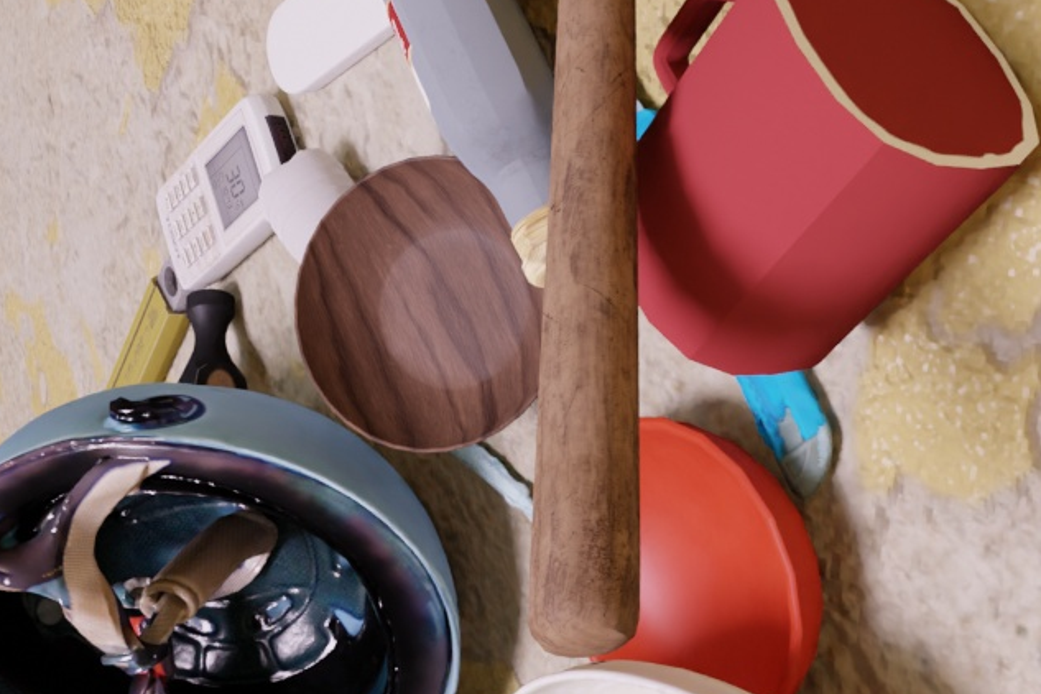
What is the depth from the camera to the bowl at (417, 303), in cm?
61.9
